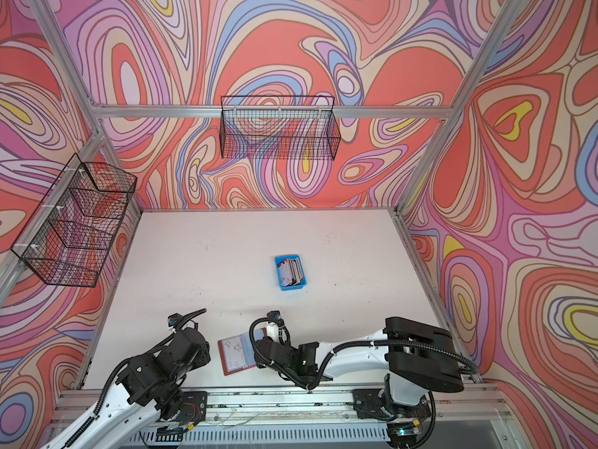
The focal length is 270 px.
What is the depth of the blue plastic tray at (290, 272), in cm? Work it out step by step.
Endpoints: (287, 254), (294, 289)
True span ≈ 13.5 cm
Span in the image = sqrt((294 - 287)^2 + (289 - 254)^2) = 36 px
Depth = focal length * true span / span in the image = 270 * 13.5 / 36 = 101.2 cm
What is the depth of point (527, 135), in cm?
68.4
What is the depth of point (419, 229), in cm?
114.8
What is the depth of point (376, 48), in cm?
82.0
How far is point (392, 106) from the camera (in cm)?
94.3
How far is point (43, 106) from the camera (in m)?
0.73
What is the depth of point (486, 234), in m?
0.80
